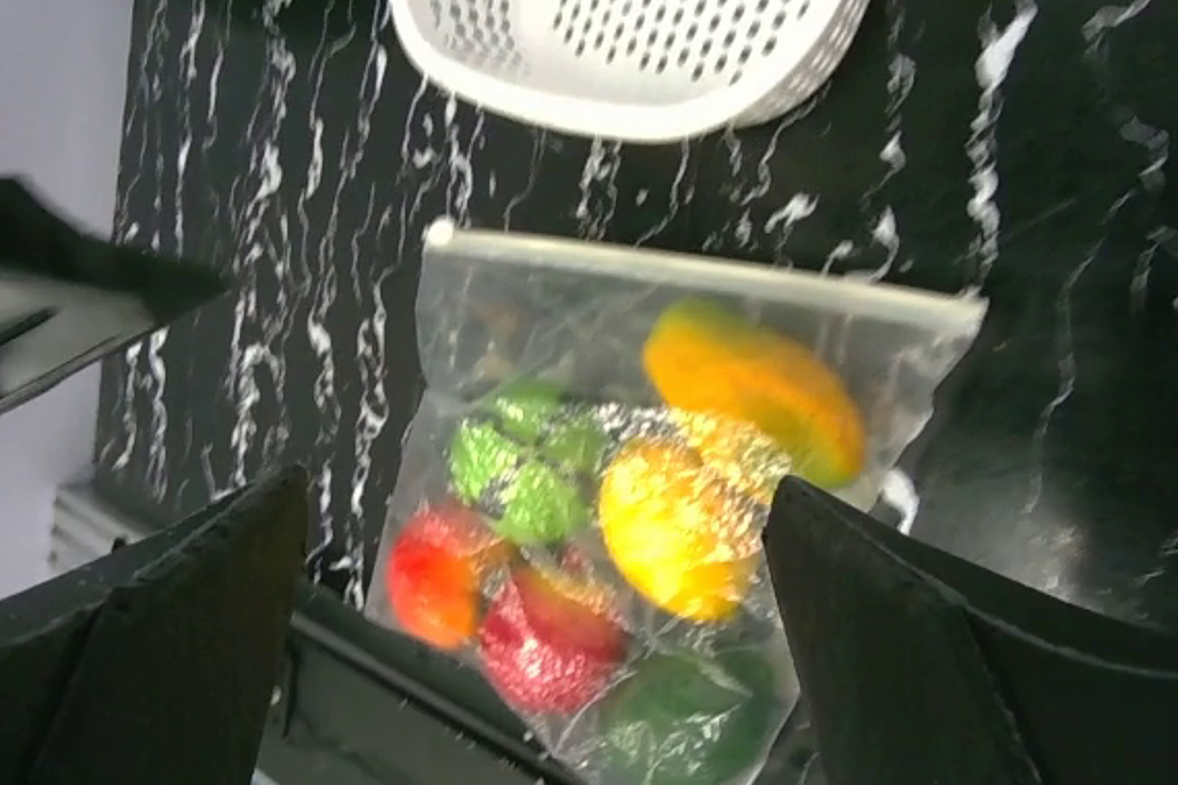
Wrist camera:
The green fruit at (525, 455) width? (in centimeters) ~7.3 cm
Range to the bag at (623, 401)? (in centimeters) ~38.2 cm
How far into the scene is the white basket at (641, 9), counting from the camera? (in centimeters) ~41.5 cm
i need the depth for the green fruit at (525, 455)
(in centimeters) ~37.3 cm
What's the 3D distance the green fruit at (525, 455) to the white basket at (641, 9)? (in centimeters) ~23.7 cm
